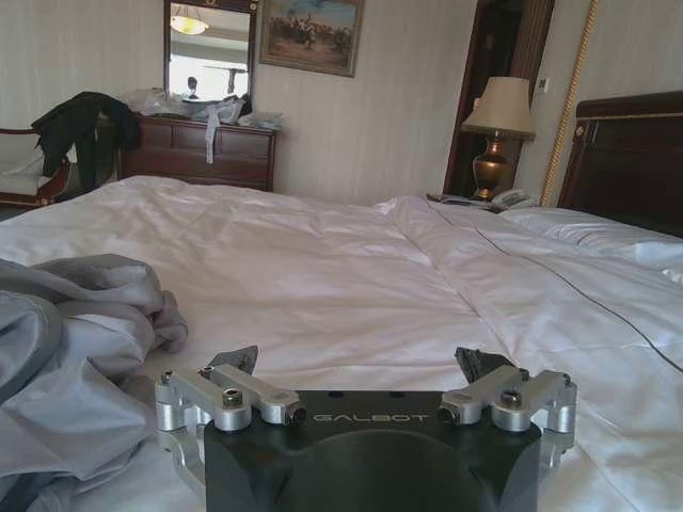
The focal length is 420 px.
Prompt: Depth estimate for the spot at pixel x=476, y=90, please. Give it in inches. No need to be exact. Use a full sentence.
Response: Relative to the camera, the spot at pixel x=476, y=90 sits at a depth of 142 in.

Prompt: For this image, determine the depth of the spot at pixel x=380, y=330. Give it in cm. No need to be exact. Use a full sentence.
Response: Seen from the camera, the spot at pixel x=380, y=330 lies at a depth of 64 cm.

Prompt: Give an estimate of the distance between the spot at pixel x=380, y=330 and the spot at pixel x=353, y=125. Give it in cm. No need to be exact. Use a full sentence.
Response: A string stretched from the spot at pixel x=380, y=330 to the spot at pixel x=353, y=125 would measure 334 cm.

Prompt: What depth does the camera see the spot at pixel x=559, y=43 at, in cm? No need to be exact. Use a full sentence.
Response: The z-distance from the camera to the spot at pixel x=559, y=43 is 238 cm.

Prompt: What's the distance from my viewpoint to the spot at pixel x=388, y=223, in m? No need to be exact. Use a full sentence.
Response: The distance between the lens and the spot at pixel x=388, y=223 is 1.56 m.

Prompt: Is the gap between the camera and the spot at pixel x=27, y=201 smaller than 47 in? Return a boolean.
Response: false

